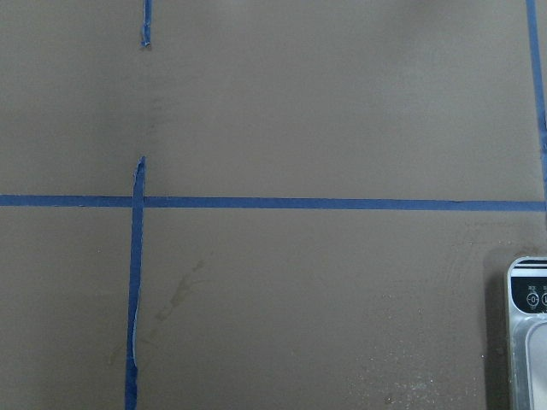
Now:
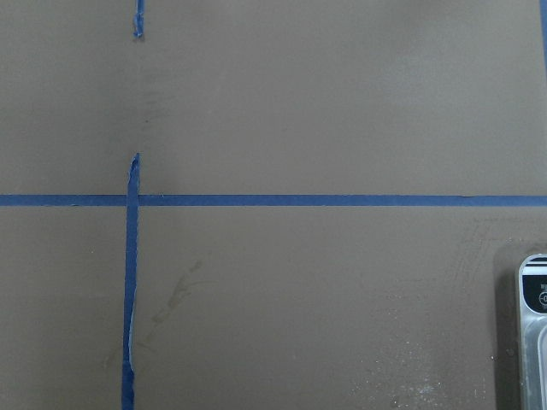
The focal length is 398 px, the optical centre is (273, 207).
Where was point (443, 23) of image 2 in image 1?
[436, 36]
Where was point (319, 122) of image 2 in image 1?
[317, 129]
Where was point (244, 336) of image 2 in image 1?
[243, 334]
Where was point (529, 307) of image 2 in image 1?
[517, 307]
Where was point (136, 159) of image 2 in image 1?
[142, 162]
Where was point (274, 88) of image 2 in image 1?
[275, 96]
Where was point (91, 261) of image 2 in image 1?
[96, 260]
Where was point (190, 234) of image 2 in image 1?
[193, 235]
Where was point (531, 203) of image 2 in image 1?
[519, 208]
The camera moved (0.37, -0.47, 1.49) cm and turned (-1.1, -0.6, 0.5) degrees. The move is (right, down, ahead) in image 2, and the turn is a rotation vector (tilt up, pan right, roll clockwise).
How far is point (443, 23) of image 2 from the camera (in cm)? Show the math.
Match in image 1: (436, 36)
Lens distortion: small
With the camera's turn undone = (436, 36) rotated by (1.1, 0.6, -0.5) degrees = (441, 25)
Shift in x = 441 - 443 = -2 px, too small to triangulate
Estimated depth ~ 38.9 cm
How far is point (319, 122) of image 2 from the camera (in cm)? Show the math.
Match in image 1: (317, 129)
Lens distortion: small
With the camera's turn undone = (317, 129) rotated by (1.1, 0.6, -0.5) degrees = (321, 121)
Shift in x = 321 - 319 = 2 px, too small to triangulate
Estimated depth ~ 37.0 cm
